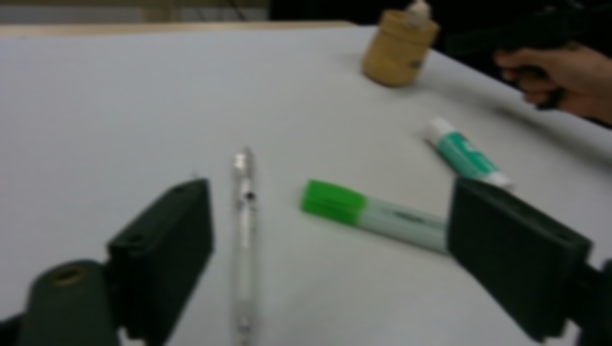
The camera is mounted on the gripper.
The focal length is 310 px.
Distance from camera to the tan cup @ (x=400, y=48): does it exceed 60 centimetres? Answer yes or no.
no
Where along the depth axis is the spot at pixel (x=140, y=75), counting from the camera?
31.0 centimetres
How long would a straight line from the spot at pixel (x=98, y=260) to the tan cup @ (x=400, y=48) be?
37.3 centimetres
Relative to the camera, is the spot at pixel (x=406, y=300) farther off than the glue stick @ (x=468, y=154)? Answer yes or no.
no
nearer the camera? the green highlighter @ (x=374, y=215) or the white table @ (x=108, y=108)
the green highlighter
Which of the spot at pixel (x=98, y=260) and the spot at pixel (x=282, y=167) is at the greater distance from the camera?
the spot at pixel (x=282, y=167)
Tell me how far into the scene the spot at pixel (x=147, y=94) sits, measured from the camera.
28.6 centimetres
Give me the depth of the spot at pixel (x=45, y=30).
39.2 centimetres
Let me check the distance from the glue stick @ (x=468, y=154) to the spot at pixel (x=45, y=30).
51.3 centimetres
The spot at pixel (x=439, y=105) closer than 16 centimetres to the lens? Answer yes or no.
no
